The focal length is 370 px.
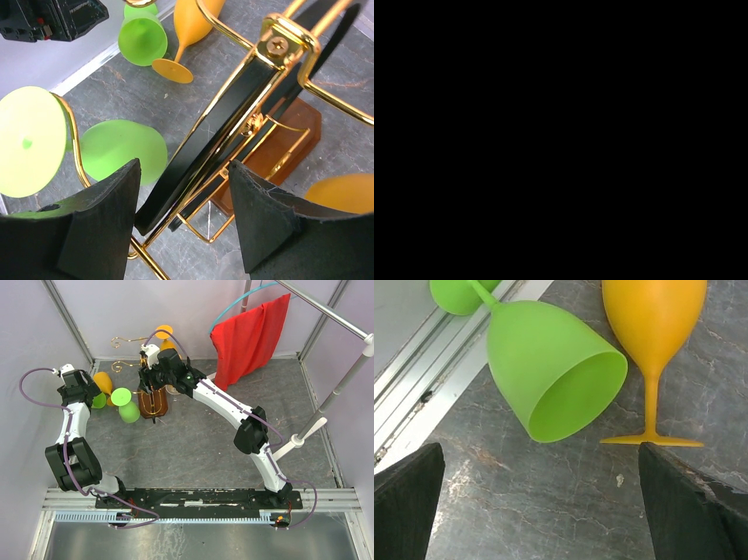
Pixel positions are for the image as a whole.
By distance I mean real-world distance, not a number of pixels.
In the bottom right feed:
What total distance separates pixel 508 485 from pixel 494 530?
3.6cm

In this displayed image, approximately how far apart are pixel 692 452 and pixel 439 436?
0.706ft

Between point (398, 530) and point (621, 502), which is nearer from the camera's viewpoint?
point (398, 530)

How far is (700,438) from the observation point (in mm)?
329

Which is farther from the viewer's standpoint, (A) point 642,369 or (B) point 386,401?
(B) point 386,401

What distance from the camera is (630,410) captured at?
0.322m

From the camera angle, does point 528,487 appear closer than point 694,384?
Yes

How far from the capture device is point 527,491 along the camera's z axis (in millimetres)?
307

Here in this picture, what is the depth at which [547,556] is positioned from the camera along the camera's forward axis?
0.306m

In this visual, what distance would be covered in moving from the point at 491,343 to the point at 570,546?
0.174 m

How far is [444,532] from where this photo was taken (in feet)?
0.971

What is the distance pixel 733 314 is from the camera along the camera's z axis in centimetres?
34.0

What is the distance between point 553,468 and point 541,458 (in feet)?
0.044

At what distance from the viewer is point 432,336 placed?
1.129ft

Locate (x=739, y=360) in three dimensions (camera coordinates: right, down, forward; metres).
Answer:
(0.160, -0.054, 0.338)

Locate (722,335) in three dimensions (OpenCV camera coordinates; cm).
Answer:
(14.6, -7.6, 33.8)

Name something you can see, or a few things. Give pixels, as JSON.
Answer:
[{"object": "green glass", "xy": [553, 365]}]

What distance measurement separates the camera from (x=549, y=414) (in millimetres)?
286
